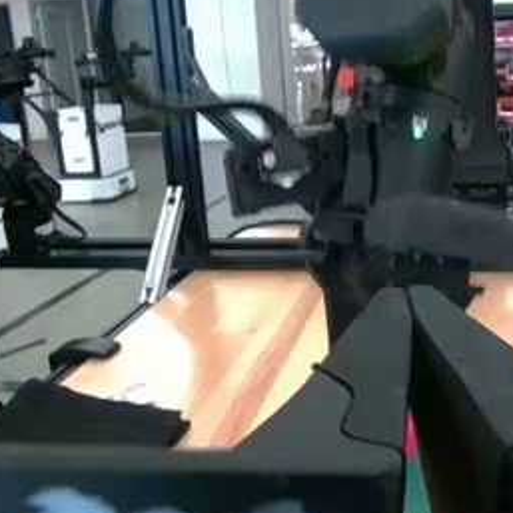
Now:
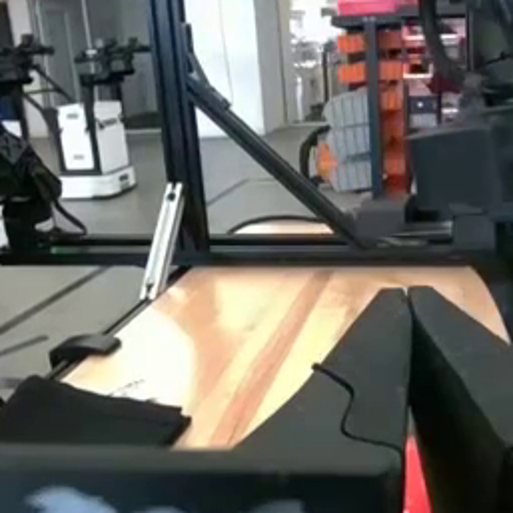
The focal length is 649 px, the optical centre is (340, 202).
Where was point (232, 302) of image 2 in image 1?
[232, 305]
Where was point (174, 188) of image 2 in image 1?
[174, 192]
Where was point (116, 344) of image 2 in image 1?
[116, 347]
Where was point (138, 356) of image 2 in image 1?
[138, 359]
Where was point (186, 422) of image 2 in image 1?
[185, 425]
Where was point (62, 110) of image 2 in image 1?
[63, 113]
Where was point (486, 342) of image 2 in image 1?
on the gripper
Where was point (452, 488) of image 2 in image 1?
on the gripper
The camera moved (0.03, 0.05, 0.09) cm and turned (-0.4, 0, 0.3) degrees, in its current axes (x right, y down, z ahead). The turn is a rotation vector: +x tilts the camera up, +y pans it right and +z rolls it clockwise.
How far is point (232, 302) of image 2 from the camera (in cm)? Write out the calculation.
Match in image 1: (232, 305)
Lens distortion: small
With the camera's turn undone = (232, 305) rotated by (0.4, 0, -0.3) degrees = (233, 301)
Parallax in x = 233 − 232 = 1 px, too small to triangulate
Depth ≈ 69.0 cm
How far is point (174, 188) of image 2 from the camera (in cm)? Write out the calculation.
Match in image 1: (174, 192)
Lens distortion: small
With the camera's turn undone = (174, 192) rotated by (0.4, 0, -0.3) degrees = (174, 188)
Parallax in x = 174 − 174 = 0 px, too small to triangulate
Depth ≈ 78.0 cm
